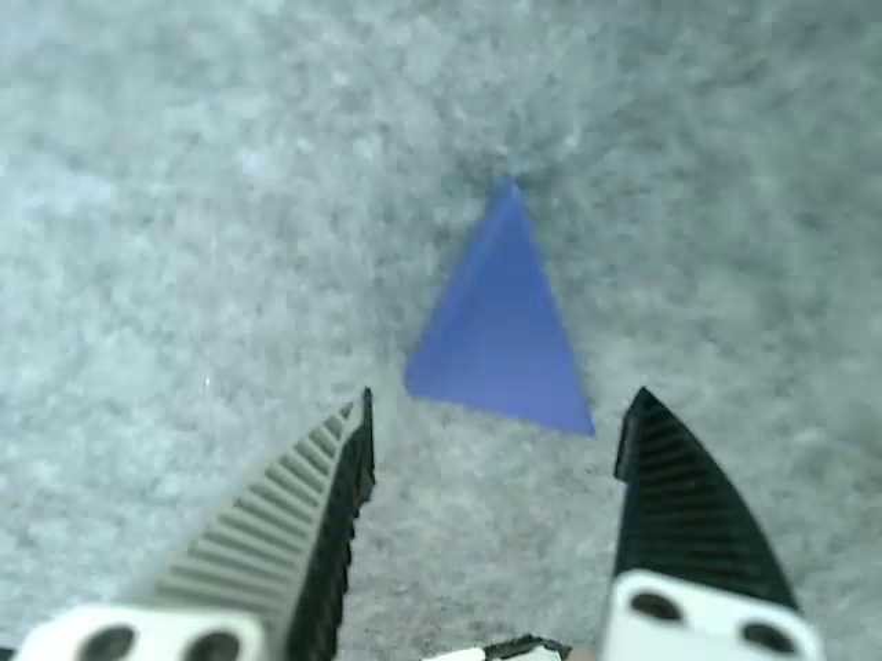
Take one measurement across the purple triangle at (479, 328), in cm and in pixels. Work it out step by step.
Actual size ≈ 3.1 cm
Edge pixels: (413, 350), (555, 304)
Size in the image = sqrt((555 - 413)^2 + (350 - 304)^2) = 149 px
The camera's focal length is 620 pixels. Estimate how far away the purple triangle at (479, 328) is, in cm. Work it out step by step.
Depth = focal length * actual size / size in the image = 620 * 3.1 / 149 = 12.9 cm
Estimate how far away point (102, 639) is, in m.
0.070
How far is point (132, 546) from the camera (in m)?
0.164
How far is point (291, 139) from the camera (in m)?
0.104
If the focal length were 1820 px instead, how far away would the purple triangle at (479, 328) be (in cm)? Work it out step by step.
Depth = focal length * actual size / size in the image = 1820 * 3.1 / 149 = 37.9 cm
